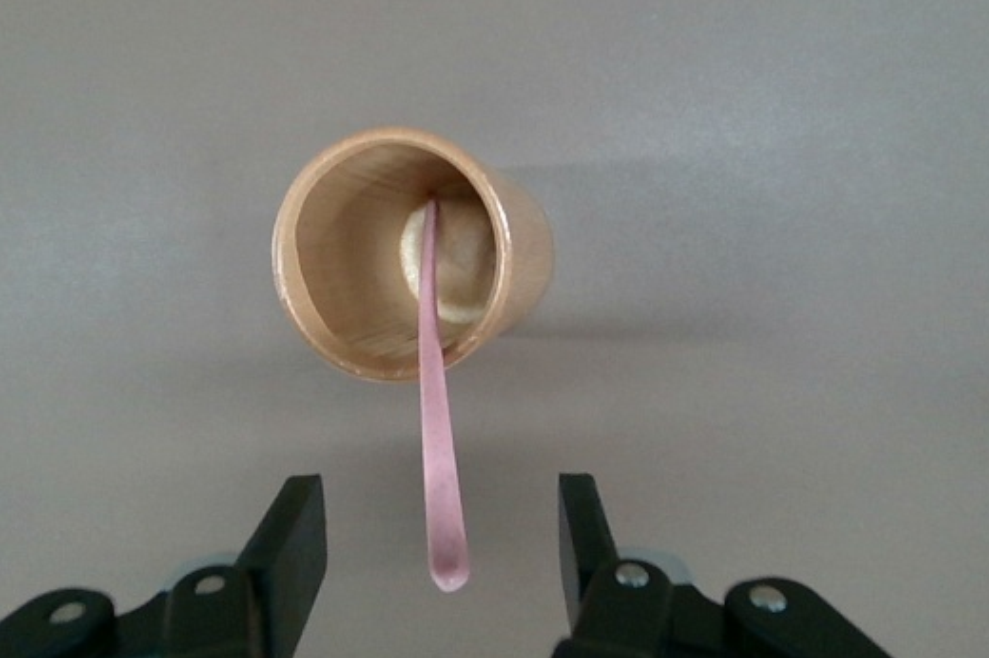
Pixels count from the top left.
Question: Check whether the width of the cylindrical cup is under 100 mm.
Answer: Yes

Question: How far off is the cylindrical cup from whoever took this picture, in mm? Just the number.
Answer: 297

